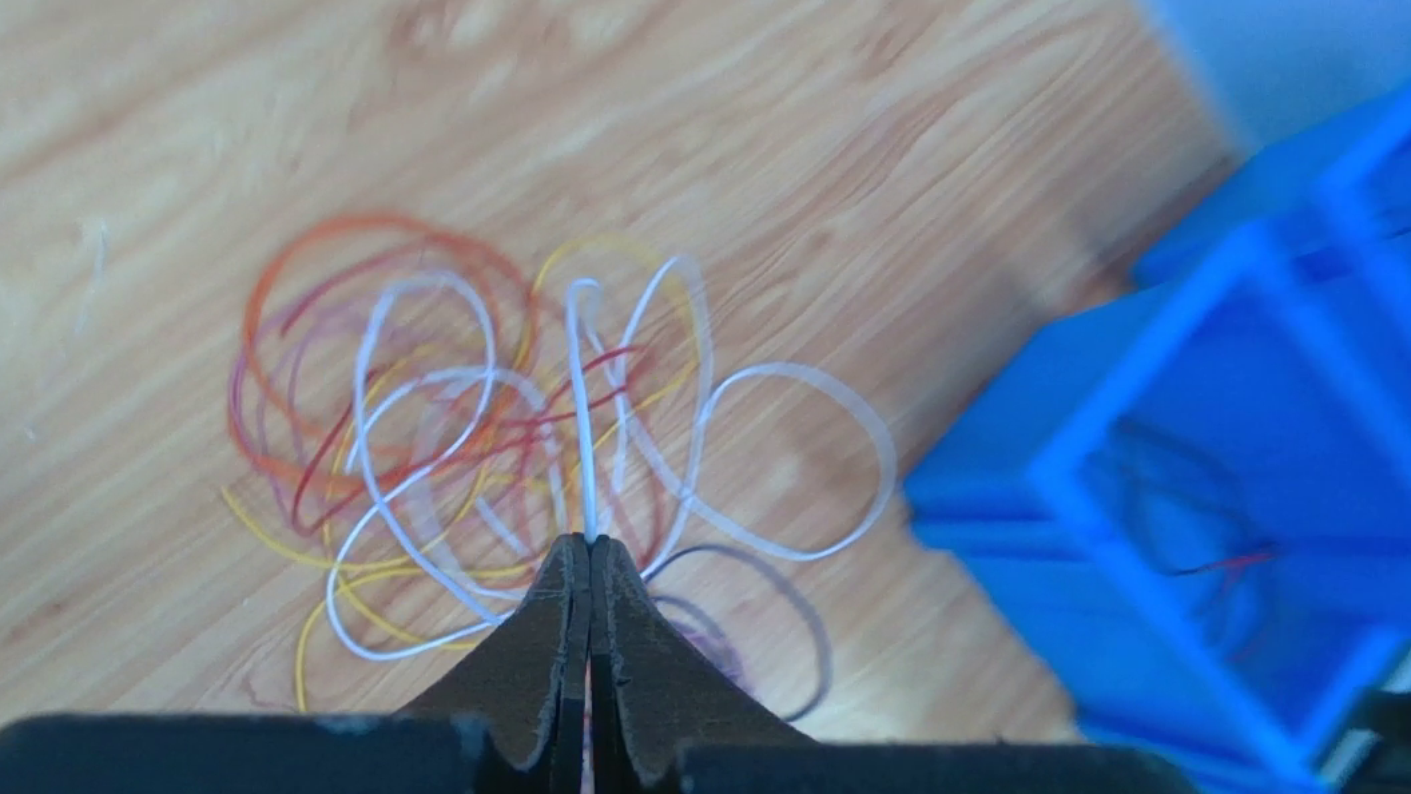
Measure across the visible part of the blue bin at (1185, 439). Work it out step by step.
Physical size ≈ 23.2 cm
Edge pixels: (1054, 323), (1363, 688)
Apparent size = sqrt((1363 - 1054)^2 + (688 - 323)^2) = 478 px
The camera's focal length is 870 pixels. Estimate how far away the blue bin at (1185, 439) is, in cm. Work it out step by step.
Depth = focal length * physical size / apparent size = 870 * 23.2 / 478 = 42.2 cm
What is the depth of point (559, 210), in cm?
39.0
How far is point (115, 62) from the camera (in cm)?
34.6
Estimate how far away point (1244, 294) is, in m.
0.36
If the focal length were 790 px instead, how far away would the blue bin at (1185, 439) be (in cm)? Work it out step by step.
Depth = focal length * physical size / apparent size = 790 * 23.2 / 478 = 38.3 cm
